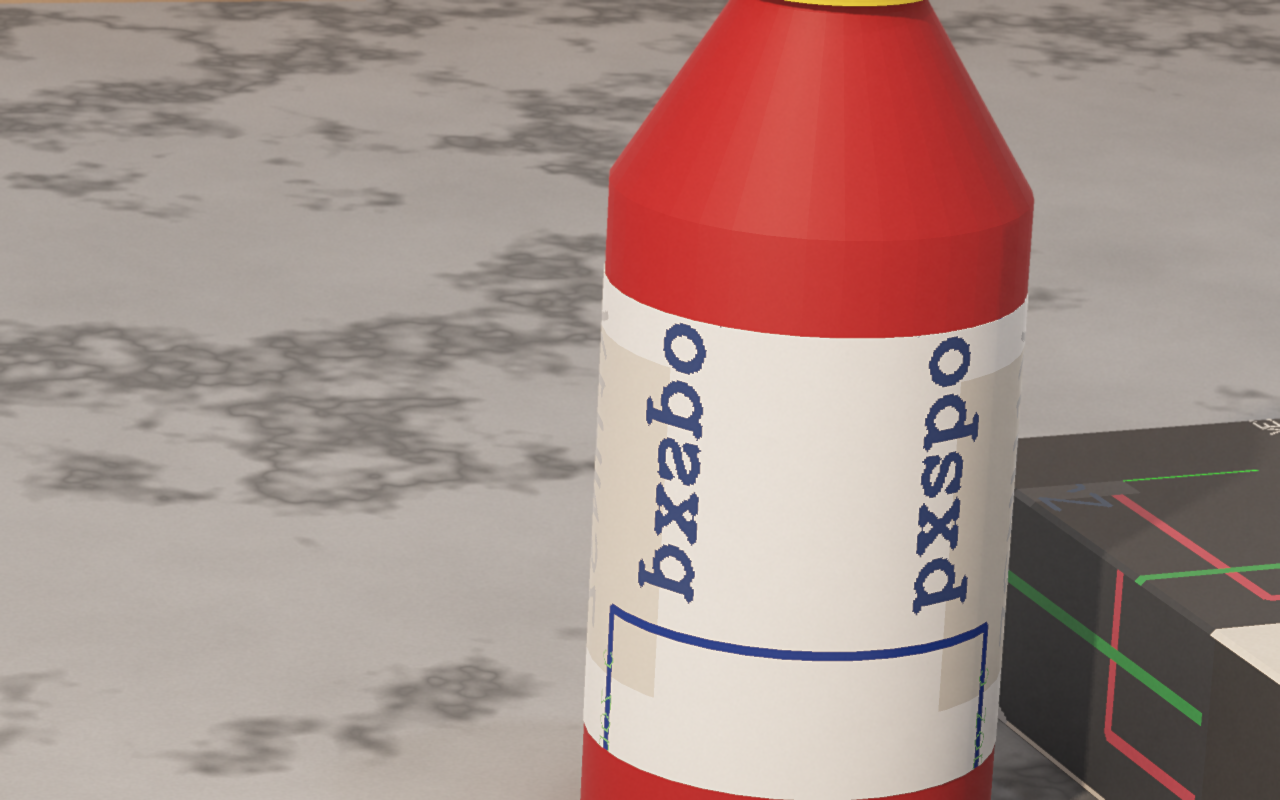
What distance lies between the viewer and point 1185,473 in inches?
29.85

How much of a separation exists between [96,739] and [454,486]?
137mm

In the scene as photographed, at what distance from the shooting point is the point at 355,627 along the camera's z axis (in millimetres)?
785

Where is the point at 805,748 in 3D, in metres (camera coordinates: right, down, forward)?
(0.023, 0.048, 0.680)

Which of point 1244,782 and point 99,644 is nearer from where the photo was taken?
point 1244,782

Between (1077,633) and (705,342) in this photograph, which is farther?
(1077,633)

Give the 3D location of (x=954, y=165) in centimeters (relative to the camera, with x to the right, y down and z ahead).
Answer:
(4.3, -3.2, 66.7)

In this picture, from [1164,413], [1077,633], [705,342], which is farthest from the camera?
[1164,413]

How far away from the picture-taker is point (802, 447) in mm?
667

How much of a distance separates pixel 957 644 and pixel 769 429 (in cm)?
4.4

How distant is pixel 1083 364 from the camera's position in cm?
94.5

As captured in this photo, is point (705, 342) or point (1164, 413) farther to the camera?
point (1164, 413)

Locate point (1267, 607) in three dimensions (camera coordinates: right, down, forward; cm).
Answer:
(8.9, 2.9, 70.0)

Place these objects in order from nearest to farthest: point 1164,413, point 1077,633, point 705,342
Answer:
point 705,342 → point 1077,633 → point 1164,413

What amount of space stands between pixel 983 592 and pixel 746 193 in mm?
69

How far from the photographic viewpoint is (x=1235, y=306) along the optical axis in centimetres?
99.0

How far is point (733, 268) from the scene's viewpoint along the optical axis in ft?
2.17

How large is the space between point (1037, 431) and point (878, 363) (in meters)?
0.24

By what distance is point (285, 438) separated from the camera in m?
0.88

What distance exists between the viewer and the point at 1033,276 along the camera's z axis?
1.00 metres

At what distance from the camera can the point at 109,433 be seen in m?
0.88

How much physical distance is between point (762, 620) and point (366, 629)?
0.410ft

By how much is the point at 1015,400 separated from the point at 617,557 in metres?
0.06
